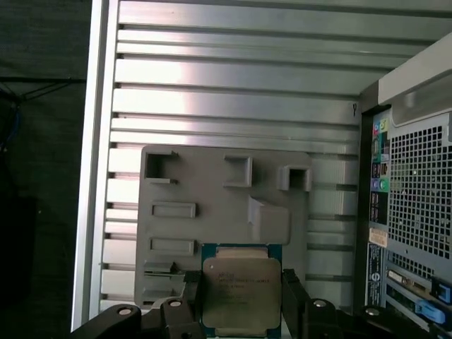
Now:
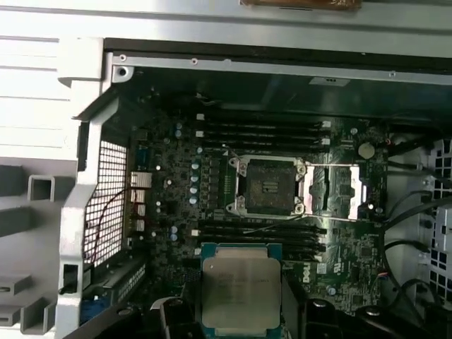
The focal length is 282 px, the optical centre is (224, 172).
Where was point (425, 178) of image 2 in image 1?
out of view
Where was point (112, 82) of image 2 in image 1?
out of view
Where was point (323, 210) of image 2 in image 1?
out of view
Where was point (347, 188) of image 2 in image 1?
out of view
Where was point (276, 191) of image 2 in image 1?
out of view
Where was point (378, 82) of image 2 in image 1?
out of view
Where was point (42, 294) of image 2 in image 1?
hidden
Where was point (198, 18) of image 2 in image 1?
[417, 12]
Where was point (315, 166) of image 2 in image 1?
out of view
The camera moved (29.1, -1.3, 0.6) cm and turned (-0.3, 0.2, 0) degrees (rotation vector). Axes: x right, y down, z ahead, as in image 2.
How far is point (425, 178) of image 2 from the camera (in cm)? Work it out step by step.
Match in image 1: out of view, so can't triangulate
Estimated depth ≈ 35.1 cm
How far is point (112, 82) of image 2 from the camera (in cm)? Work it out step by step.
Match in image 1: out of view, so can't triangulate
Estimated depth ≈ 19.5 cm
